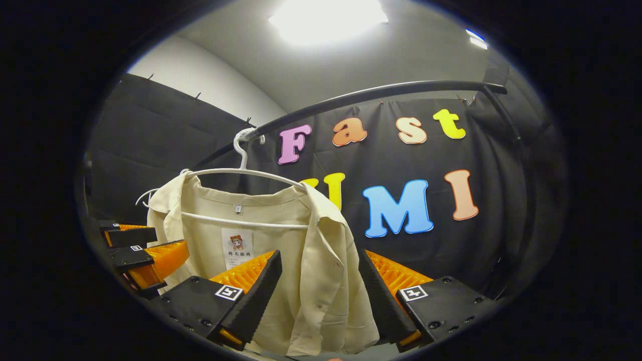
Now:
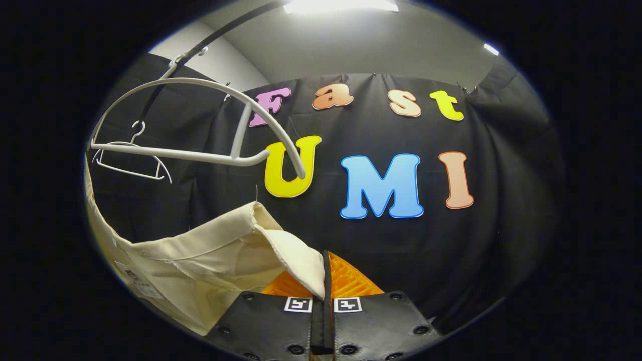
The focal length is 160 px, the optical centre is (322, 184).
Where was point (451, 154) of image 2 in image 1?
[455, 173]
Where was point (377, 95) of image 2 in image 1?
[387, 125]
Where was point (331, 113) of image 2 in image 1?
[349, 149]
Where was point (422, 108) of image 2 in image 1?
[427, 132]
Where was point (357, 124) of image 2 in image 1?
[373, 156]
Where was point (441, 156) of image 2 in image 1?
[447, 176]
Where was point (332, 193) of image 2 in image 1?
[357, 219]
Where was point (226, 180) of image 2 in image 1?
hidden
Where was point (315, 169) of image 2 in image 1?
[342, 201]
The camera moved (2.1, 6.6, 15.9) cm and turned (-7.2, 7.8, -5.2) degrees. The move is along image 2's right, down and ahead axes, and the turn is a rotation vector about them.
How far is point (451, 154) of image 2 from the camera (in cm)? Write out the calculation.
Same point in image 1: (455, 173)
Lens distortion: too large to triangulate
Depth by eye ≈ 53.9 cm
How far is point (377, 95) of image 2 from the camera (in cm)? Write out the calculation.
Same point in image 1: (387, 125)
Lens distortion: too large to triangulate
Depth by eye ≈ 71.3 cm
